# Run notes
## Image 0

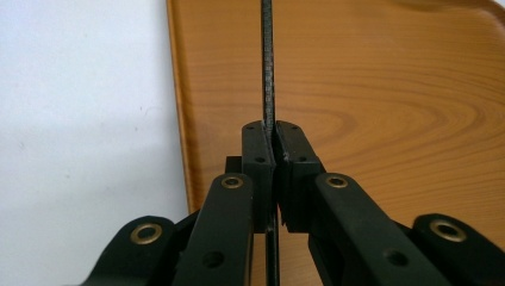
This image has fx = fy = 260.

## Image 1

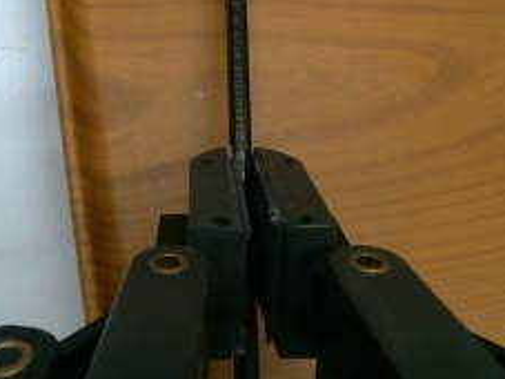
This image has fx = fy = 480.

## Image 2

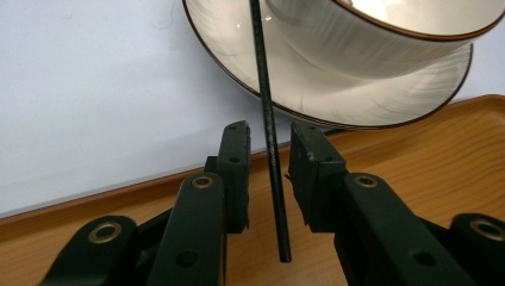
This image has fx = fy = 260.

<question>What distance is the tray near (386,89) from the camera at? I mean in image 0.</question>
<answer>20.1 cm</answer>
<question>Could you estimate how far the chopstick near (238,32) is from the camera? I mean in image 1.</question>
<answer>11.2 cm</answer>
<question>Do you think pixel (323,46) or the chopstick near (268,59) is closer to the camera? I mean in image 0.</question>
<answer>the chopstick near (268,59)</answer>
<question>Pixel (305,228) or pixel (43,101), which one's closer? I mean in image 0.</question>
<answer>pixel (305,228)</answer>
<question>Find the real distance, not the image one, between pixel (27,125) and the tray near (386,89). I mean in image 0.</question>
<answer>22.9 cm</answer>
